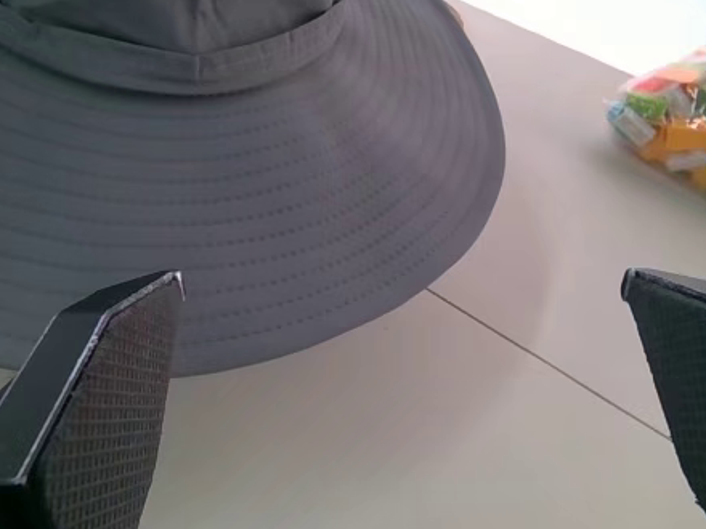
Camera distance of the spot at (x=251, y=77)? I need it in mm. It's roughly 189 millimetres from the lens.
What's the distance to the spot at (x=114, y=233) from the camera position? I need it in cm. The depth is 16 centimetres.
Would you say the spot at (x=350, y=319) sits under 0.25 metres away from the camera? Yes.
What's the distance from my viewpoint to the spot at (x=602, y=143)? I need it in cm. It's roughly 46 centimetres from the lens.
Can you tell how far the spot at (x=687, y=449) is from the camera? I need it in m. 0.09 metres from the camera.
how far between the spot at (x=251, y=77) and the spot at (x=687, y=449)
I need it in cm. They're about 15 centimetres apart.
